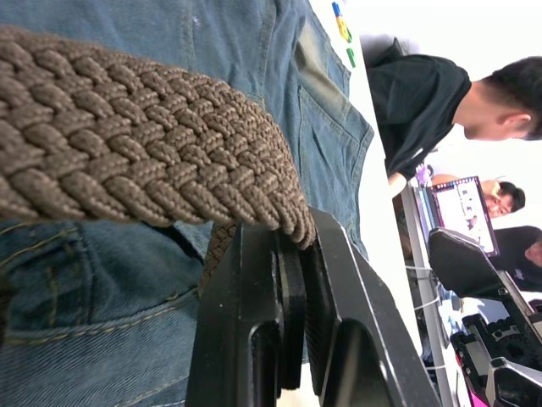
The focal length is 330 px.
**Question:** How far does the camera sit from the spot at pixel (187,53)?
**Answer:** Roughly 0.221 m.

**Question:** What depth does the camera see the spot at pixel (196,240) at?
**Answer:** Roughly 0.172 m.

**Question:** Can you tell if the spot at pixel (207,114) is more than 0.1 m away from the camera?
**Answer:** No.

